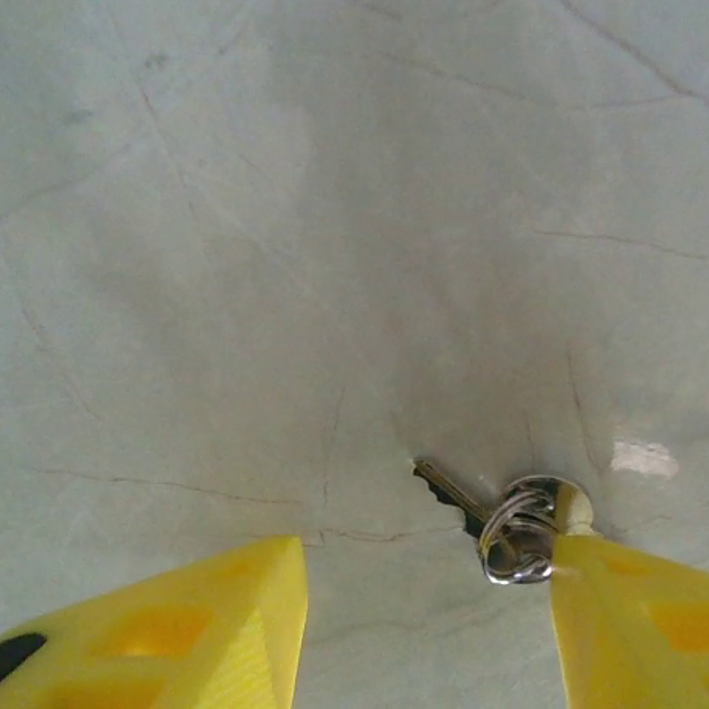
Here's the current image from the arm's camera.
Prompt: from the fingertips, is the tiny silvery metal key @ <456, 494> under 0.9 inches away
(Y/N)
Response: Y

